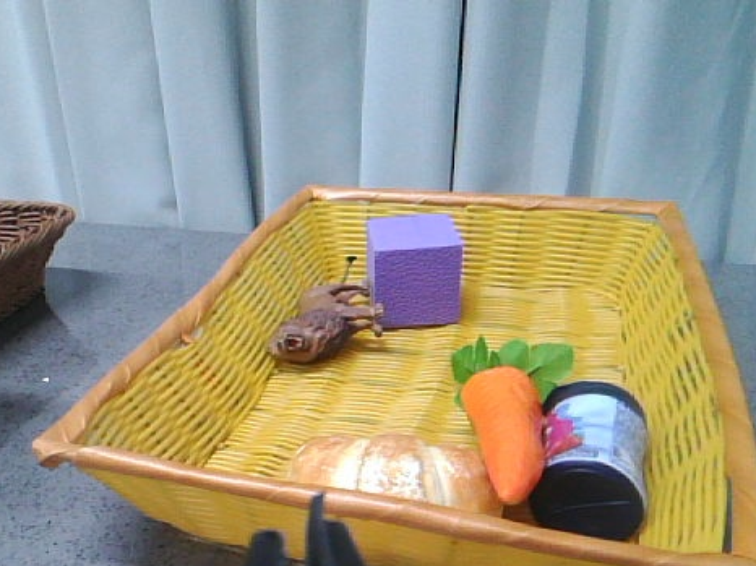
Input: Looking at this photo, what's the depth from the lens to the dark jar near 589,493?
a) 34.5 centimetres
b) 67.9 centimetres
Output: a) 34.5 centimetres
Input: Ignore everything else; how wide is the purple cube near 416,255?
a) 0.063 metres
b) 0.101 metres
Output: a) 0.063 metres
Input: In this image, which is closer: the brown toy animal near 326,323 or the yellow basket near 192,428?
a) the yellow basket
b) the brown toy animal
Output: a) the yellow basket
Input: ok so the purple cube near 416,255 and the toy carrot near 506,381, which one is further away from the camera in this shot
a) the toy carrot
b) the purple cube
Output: b) the purple cube
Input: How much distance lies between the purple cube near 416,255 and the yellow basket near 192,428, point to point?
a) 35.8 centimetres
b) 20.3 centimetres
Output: b) 20.3 centimetres
